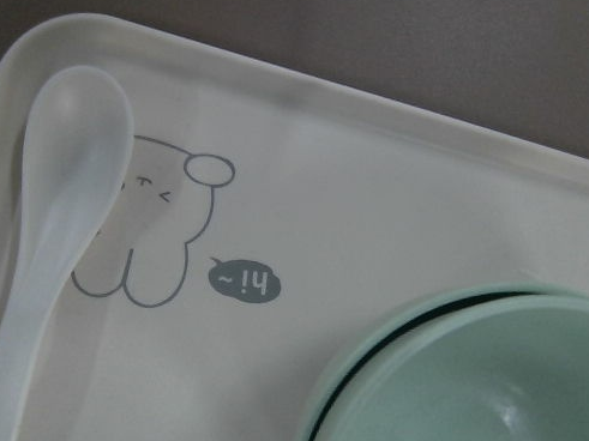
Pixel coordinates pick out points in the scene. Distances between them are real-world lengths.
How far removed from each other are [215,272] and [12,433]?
9.0cm

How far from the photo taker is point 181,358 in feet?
0.686

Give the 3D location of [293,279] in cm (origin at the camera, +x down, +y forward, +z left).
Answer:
(2.3, 21.7, 0.1)

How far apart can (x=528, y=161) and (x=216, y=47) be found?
0.133 m

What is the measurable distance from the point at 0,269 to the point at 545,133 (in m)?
0.221

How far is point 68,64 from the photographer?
0.199 metres

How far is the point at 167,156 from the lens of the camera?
208 millimetres

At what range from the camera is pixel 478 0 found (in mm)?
233

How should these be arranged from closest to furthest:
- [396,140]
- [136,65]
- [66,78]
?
[66,78], [136,65], [396,140]

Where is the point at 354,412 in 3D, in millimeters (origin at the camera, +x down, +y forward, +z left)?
(61, 177, -19)

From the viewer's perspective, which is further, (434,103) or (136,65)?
(434,103)

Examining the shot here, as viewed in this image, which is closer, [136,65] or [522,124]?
[136,65]

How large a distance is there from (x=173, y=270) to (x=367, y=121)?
9.5 cm

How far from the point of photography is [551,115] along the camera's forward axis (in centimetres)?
23.8

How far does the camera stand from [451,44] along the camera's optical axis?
231mm

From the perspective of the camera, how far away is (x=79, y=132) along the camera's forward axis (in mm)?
188

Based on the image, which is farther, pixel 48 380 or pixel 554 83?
pixel 554 83

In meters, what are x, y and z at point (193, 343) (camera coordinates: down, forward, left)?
(0.047, 0.210, 0.039)

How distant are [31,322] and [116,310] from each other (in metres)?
0.031

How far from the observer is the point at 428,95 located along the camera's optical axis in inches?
9.02

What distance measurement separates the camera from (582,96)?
0.790ft

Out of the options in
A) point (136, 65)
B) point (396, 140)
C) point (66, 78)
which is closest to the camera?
point (66, 78)

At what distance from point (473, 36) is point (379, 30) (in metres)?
0.039
